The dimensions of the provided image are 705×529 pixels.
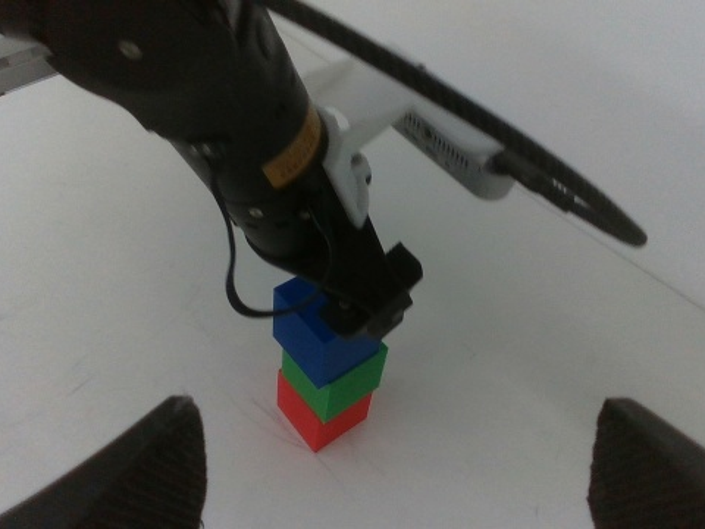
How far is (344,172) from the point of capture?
0.901 feet

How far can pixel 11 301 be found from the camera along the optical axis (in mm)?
536

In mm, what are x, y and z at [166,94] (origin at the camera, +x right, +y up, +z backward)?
(-58, 53, -209)

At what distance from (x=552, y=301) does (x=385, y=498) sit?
25.4cm

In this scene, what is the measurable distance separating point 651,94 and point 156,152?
0.47 meters

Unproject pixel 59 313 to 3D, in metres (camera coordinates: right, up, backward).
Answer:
(-0.234, -0.039, -0.535)

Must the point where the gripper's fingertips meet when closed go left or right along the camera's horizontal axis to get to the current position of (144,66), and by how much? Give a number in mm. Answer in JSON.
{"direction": "left", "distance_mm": 69}

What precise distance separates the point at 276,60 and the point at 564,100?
0.47 metres

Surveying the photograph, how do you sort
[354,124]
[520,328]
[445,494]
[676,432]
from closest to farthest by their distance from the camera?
[676,432]
[354,124]
[445,494]
[520,328]

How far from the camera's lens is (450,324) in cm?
58.0

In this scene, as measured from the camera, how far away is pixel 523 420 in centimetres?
52.5

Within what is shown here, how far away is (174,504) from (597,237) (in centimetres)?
64.2

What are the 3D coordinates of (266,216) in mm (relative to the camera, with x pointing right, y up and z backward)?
(-36, 20, -280)

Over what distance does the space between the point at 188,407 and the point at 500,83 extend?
62.3 centimetres

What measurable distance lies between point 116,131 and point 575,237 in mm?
483

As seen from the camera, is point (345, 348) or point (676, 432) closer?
point (676, 432)

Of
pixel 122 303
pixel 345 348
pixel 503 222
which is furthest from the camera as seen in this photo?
pixel 503 222

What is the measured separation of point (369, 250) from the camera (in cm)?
30.9

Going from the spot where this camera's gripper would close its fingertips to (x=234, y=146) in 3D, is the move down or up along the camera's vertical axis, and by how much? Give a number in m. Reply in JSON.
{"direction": "up", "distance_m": 0.075}

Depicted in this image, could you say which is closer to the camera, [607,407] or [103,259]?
[607,407]

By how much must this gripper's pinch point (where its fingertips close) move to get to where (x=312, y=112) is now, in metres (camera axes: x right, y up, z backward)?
(-0.024, 0.091, -0.138)

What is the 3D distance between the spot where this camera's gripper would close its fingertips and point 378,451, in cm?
38.7

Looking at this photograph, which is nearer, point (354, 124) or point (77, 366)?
point (354, 124)

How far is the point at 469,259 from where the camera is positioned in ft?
2.08

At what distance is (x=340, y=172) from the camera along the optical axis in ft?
0.89

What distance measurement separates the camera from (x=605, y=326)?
1.972 ft

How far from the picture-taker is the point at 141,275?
57.1cm
